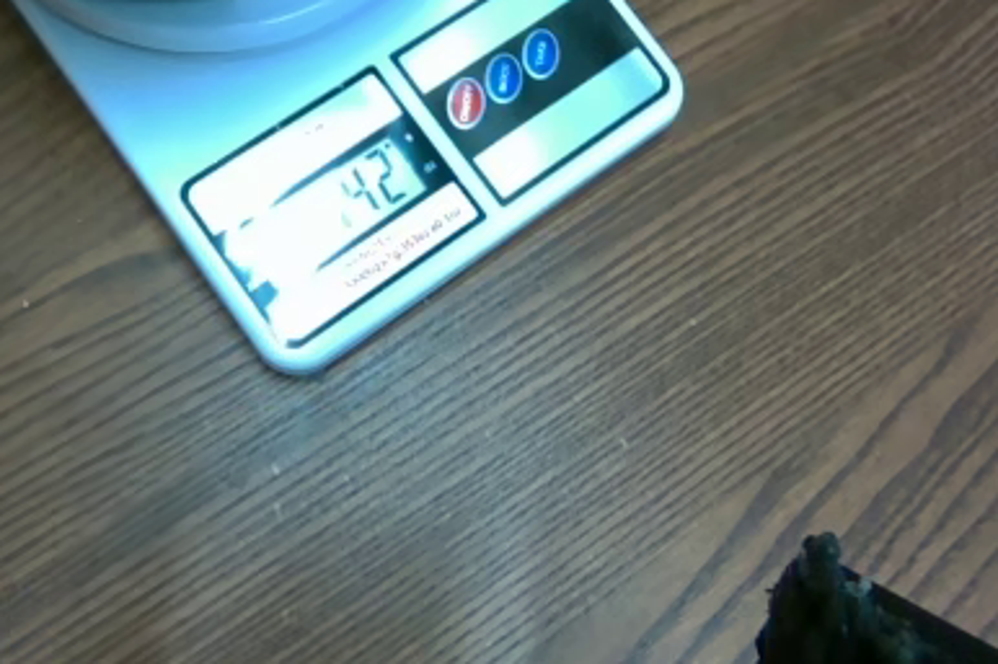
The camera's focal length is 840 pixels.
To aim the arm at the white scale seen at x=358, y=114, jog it 0.8 centimeters to the left and 1.3 centimeters up.
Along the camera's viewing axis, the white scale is 24.2 centimeters out.
